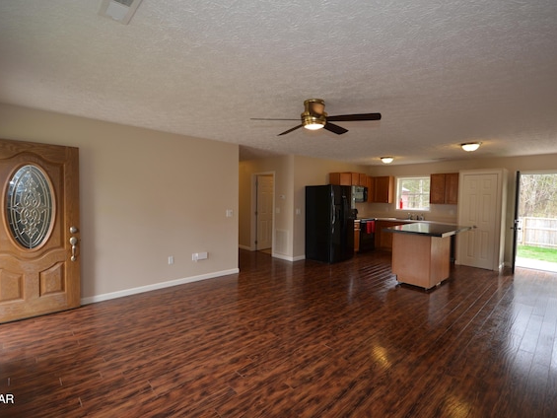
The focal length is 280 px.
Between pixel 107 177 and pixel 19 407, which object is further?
pixel 107 177

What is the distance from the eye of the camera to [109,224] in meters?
3.88

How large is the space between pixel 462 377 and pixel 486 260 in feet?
15.1

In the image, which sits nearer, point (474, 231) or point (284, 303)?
point (284, 303)

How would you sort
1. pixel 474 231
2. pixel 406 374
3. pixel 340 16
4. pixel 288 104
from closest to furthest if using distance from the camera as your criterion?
pixel 340 16 → pixel 406 374 → pixel 288 104 → pixel 474 231

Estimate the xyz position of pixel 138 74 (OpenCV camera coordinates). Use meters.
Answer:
(-1.14, -1.10, 2.32)

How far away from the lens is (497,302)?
391 cm

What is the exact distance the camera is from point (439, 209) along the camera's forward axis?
713 centimetres

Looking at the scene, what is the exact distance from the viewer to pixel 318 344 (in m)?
2.79

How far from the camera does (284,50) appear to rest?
1879mm

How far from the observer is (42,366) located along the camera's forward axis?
2437 mm

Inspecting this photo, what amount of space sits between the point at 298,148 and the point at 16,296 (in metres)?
4.58

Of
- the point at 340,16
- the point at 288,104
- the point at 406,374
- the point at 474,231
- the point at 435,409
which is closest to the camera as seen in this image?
the point at 340,16

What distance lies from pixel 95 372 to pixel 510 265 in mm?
7619

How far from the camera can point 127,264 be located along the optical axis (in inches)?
160

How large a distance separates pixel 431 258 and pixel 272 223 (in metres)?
3.87

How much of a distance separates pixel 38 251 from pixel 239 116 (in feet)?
9.25

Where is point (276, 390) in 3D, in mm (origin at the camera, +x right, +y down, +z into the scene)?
(-12, 1373, 2120)

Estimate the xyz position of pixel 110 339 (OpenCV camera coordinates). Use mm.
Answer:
(-1686, 1318, 2880)

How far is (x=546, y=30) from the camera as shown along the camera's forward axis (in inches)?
61.0

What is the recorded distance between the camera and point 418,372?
234 cm

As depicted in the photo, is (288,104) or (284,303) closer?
(288,104)

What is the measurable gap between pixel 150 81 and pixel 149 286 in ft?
9.94
